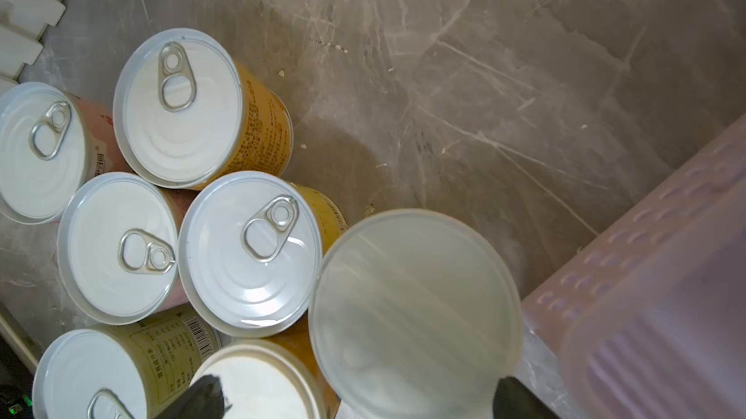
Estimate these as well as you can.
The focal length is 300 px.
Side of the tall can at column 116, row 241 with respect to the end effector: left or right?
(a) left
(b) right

(a) left

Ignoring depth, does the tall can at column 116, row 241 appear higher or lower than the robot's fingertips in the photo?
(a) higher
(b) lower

(a) higher

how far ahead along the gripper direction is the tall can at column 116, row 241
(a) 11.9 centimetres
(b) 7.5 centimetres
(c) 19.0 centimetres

(b) 7.5 centimetres

